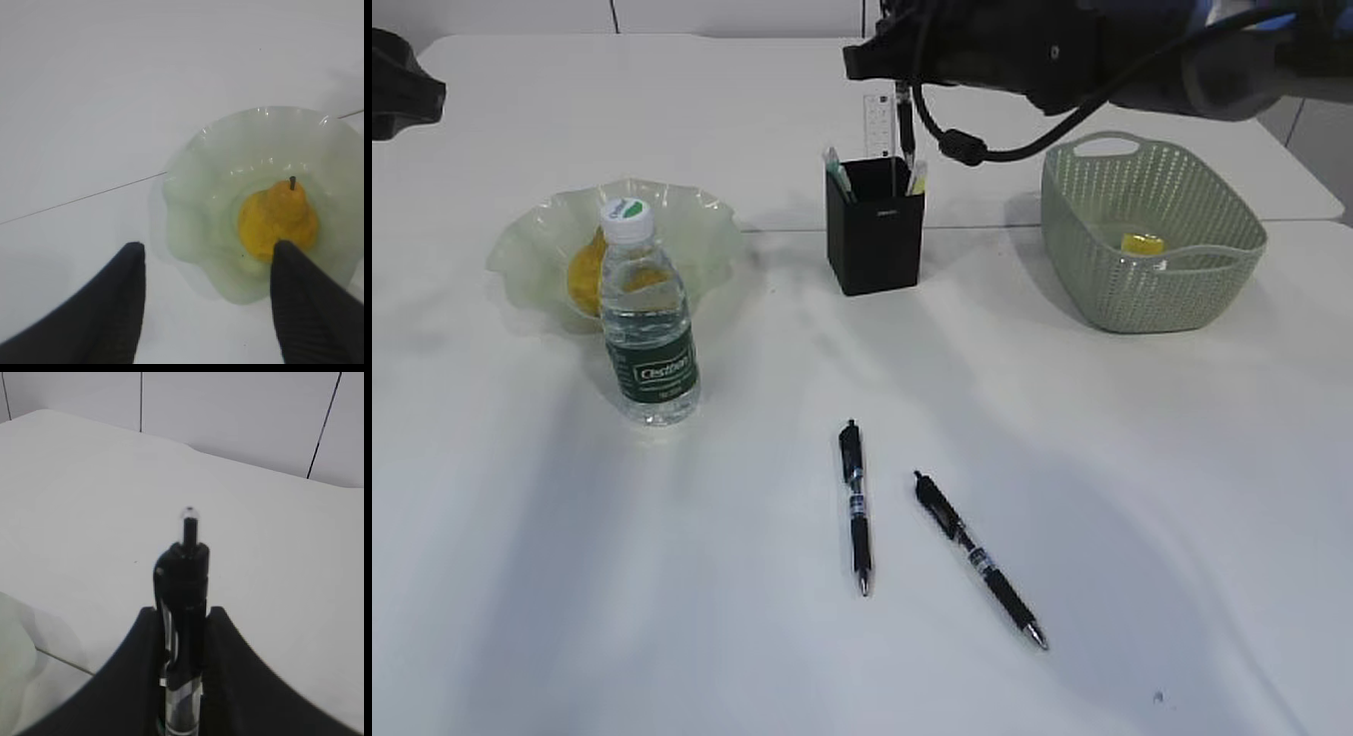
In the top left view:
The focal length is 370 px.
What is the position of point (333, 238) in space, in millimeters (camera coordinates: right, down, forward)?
(148, 55, 361)

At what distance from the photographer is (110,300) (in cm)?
8.5

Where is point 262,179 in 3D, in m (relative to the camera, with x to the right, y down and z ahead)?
(0.094, -0.002, 0.427)

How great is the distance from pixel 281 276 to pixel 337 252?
26.5cm

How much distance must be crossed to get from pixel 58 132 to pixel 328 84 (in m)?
0.388

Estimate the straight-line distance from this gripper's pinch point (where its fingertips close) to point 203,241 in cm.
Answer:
26.2

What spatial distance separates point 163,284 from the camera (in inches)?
15.30

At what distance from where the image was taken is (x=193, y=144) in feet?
1.356

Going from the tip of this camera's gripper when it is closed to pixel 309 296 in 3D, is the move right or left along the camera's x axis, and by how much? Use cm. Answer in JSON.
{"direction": "right", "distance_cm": 2.1}

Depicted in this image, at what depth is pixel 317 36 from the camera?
54.9cm

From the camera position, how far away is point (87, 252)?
433 millimetres

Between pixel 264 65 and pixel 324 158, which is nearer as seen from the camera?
pixel 324 158

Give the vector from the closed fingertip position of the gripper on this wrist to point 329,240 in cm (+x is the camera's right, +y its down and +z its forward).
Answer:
(13.6, 3.0, 24.1)

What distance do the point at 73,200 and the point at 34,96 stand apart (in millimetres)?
239

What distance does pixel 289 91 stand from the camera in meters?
0.501

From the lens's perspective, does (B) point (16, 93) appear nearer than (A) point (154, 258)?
No

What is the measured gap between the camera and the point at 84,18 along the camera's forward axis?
0.729 m

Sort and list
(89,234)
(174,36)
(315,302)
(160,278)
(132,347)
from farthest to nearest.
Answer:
(174,36) → (89,234) → (160,278) → (132,347) → (315,302)

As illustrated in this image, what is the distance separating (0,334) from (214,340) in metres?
0.223

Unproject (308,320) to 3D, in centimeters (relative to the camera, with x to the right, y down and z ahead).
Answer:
(2.9, 3.1, 8.5)

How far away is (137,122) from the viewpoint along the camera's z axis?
535 millimetres

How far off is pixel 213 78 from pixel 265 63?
3.10 inches

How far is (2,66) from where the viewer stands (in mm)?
694

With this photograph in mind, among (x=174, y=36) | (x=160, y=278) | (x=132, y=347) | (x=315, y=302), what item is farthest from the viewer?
(x=174, y=36)

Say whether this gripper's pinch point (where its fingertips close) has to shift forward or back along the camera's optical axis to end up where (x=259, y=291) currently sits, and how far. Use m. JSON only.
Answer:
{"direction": "forward", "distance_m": 0.194}

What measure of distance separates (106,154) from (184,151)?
148 millimetres
